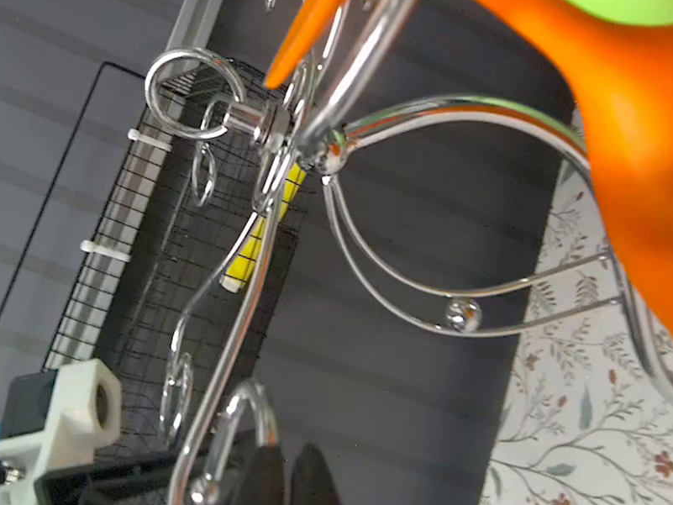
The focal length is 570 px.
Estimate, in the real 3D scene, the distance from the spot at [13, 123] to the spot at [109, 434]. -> The real-world distance between the spot at [13, 123] and the spot at [109, 434] is approximately 280 mm.
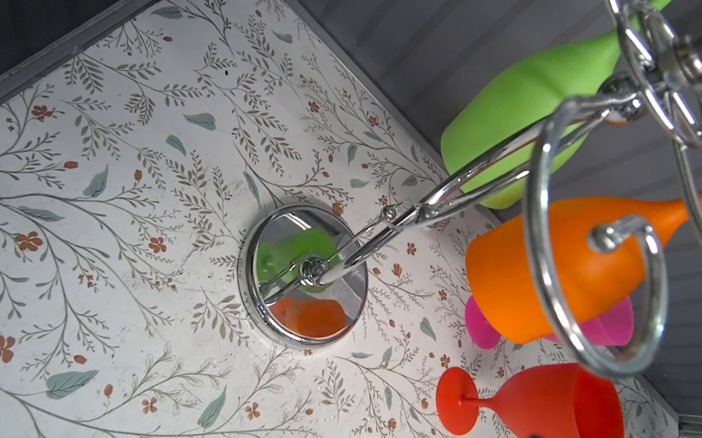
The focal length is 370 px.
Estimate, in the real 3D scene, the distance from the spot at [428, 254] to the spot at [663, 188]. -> The real-world distance between the spot at [428, 254] and the spot at [663, 188] is approximately 310 mm.
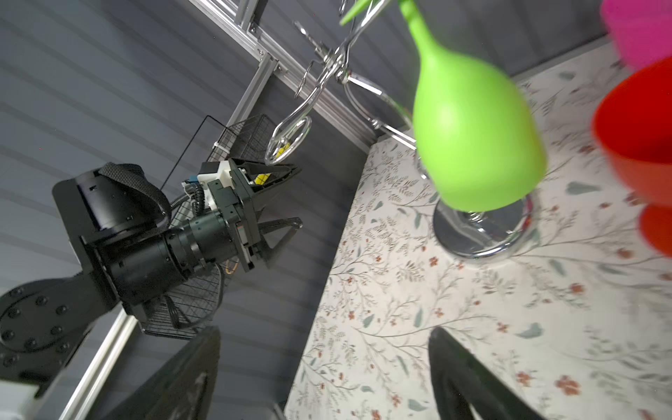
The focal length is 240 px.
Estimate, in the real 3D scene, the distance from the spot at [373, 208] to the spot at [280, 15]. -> The real-world distance between the spot at [373, 208] and the spot at [280, 15] is approximately 475 mm.
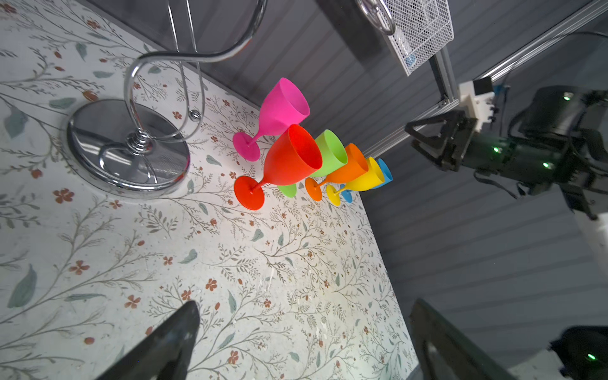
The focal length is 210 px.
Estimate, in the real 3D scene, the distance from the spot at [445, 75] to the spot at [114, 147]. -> The real-world distance between the spot at [445, 75] and the spot at [114, 147] is approximately 861 mm.
